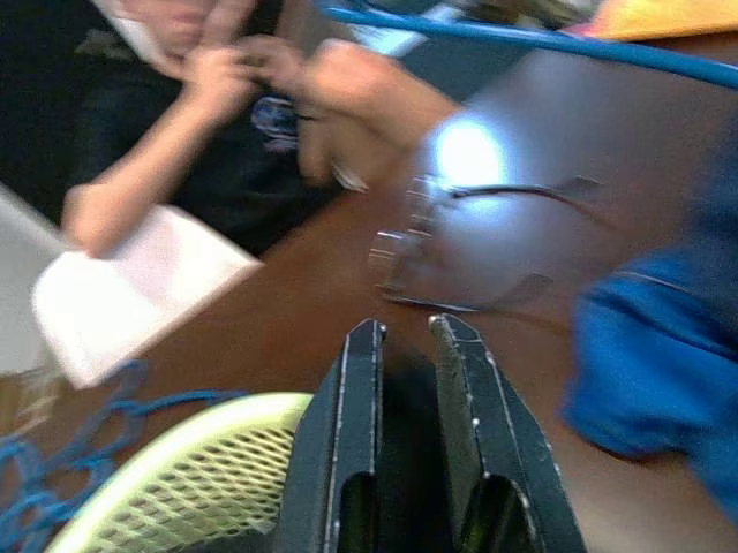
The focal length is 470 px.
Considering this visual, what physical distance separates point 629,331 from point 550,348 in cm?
5.5

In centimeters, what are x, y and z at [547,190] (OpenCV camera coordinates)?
(14.3, -6.9, 38.5)

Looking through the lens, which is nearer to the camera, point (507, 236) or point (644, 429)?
point (644, 429)

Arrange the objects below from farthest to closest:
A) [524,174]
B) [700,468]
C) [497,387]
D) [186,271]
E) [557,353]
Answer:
[186,271]
[524,174]
[557,353]
[700,468]
[497,387]

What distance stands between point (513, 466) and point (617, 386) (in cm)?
19.8

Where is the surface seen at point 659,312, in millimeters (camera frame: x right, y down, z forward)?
(150, 20, 246)

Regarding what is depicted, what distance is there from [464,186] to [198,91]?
0.42m

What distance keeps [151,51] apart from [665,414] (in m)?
0.87

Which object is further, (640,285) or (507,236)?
(507,236)

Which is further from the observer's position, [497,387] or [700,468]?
[700,468]

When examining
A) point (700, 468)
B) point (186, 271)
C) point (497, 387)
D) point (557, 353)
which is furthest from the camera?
point (186, 271)

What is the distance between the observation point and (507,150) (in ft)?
1.45

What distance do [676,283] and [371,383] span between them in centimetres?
24.1

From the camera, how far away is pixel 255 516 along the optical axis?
0.977 ft

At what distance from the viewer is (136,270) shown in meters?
0.69

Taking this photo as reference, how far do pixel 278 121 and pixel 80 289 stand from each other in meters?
0.41

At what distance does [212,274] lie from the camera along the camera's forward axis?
0.71 meters

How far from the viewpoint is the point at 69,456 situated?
461mm

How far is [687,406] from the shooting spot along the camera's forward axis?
210 millimetres

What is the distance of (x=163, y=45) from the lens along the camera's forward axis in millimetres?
765

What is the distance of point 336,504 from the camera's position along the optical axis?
0.209 ft

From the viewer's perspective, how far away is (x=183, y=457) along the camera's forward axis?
26.5 cm

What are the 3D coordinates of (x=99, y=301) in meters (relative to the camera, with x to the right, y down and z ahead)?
(-0.397, 0.039, 0.685)
